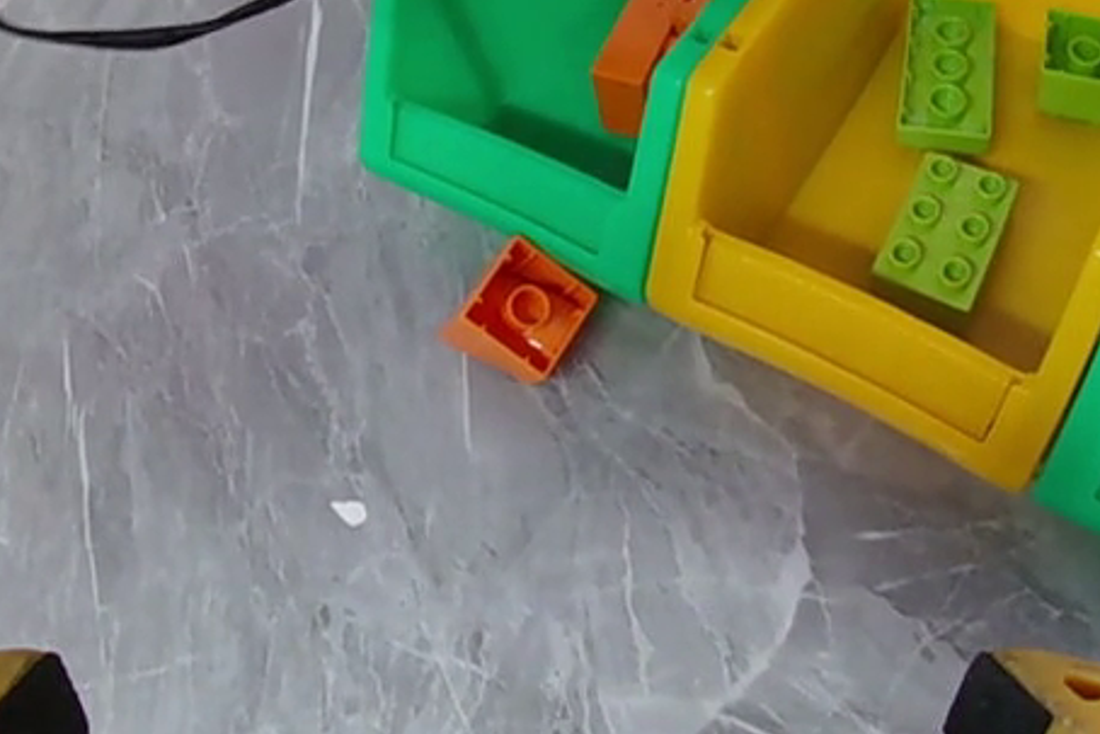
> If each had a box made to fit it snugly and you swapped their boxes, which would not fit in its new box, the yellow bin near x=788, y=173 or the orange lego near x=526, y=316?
the yellow bin
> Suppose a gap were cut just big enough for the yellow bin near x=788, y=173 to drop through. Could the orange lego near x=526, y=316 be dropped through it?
yes
